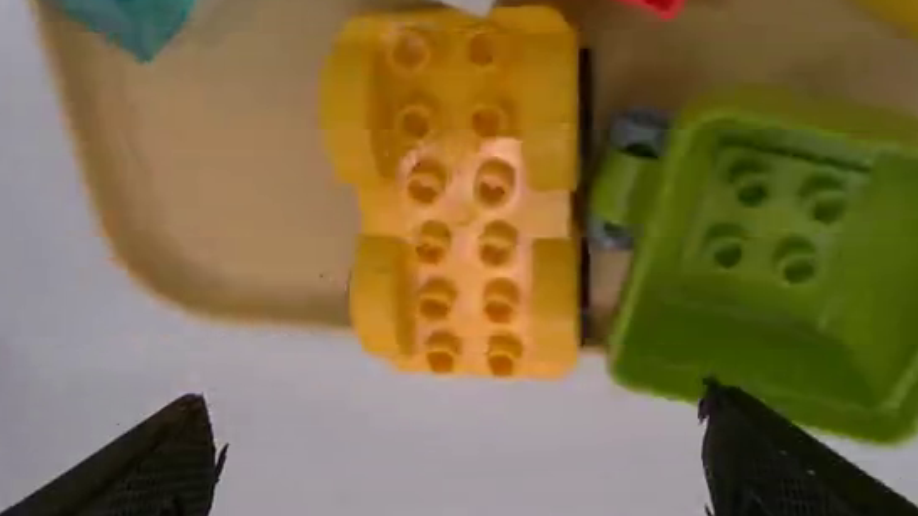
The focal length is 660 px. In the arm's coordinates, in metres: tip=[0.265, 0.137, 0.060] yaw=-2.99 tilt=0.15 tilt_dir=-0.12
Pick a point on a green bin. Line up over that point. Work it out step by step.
Green bin: pixel (780, 284)
Spot straight below the gripper: (498, 230)
Offset right in the image ≈ 0.063 m
Offset up in the image ≈ -0.008 m
Image right, in the arm's axes = (cos(yaw), sin(yaw)) = (cos(-2.99), sin(-2.99)) = (-0.989, -0.151)
Image up, in the arm's axes = (-sin(yaw), cos(yaw)) = (0.151, -0.989)
Move = offset right × image right + offset up × image up = 0.063 × (-0.989, -0.151) + (-0.008) × (0.151, -0.989) = (-0.064, -0.002) m
Target = tip + move = (0.265, 0.137) + (-0.064, -0.002) = (0.201, 0.135) m
Length of the move = √((-0.064)² + (-0.002)²) = 0.064 m
Lined up before moving (within 0.02 m)? 0.064 ≥ 0.02, so no
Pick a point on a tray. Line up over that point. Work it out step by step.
Tray: pixel (241, 184)
Spot straight below the gripper: (498, 230)
Offset right in the image ≈ -0.077 m
Offset up in the image ≈ -0.005 m (as if seen from straight overhead; perspective puts the point's pixel above the landing spot)
Image right, in the arm's axes = (cos(yaw), sin(yaw)) = (cos(-2.99), sin(-2.99)) = (-0.989, -0.151)
Image up, in the arm's axes = (-sin(yaw), cos(yaw)) = (0.151, -0.989)
Move = offset right × image right + offset up × image up = -0.077 × (-0.989, -0.151) + (-0.005) × (0.151, -0.989) = (0.075, 0.017) m
Target = tip + move = (0.265, 0.137) + (0.075, 0.017) = (0.340, 0.154) m
Length of the move = √(0.075² + 0.017²) = 0.077 m
Lined up before moving (within 0.02 m)? 0.077 ≥ 0.02, so no
